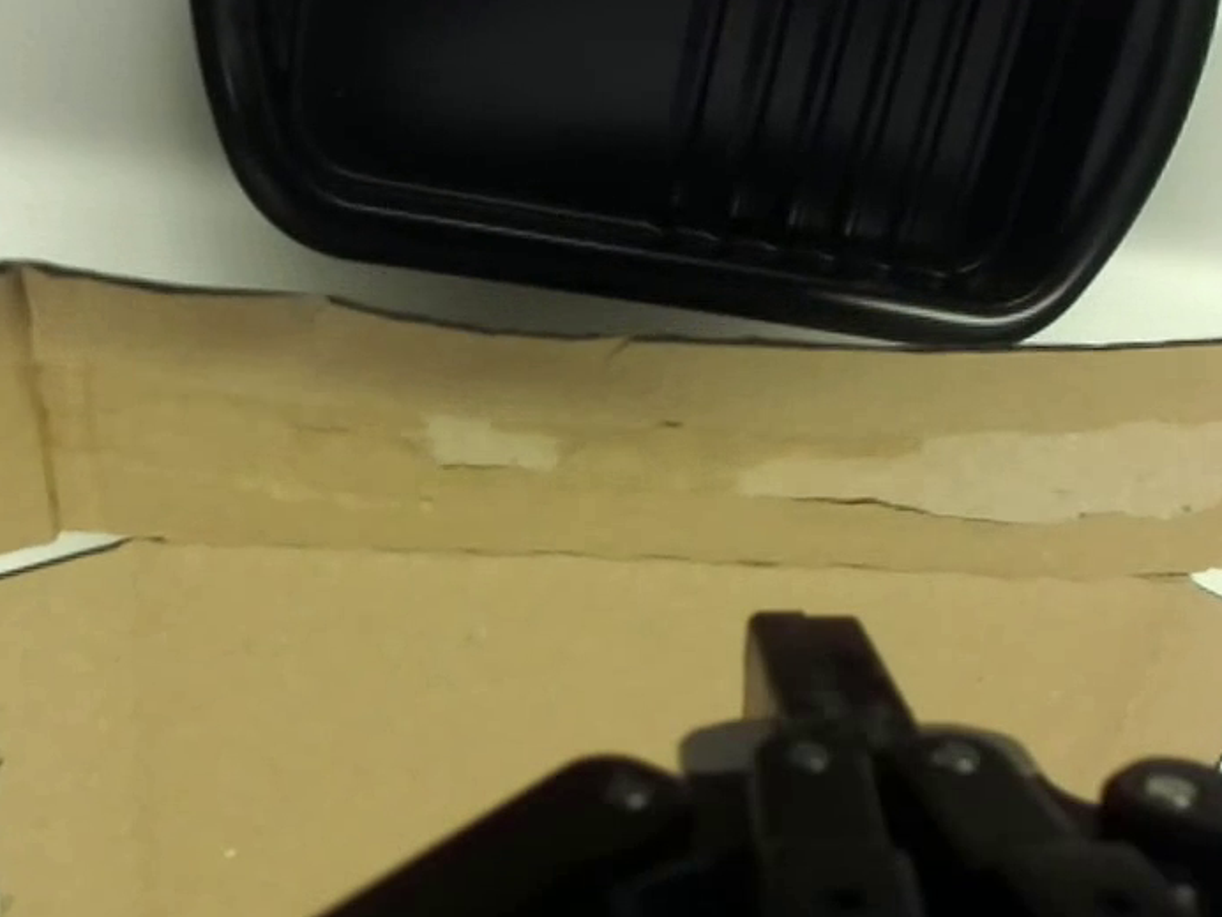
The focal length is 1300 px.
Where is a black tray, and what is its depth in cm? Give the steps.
Pixel: (779, 108)
Edges: (218, 121), (1182, 121)
Apparent size = 1182 − 218 = 964 px
True size ≈ 24.4 cm
Distance from the camera = focal length × true size / apparent size = 1300 × 24.4 / 964 = 32.9 cm
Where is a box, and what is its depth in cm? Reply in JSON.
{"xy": [465, 523], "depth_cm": 22.7}
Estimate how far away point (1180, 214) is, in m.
0.385
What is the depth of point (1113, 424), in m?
0.232
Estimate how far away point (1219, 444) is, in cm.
24.2
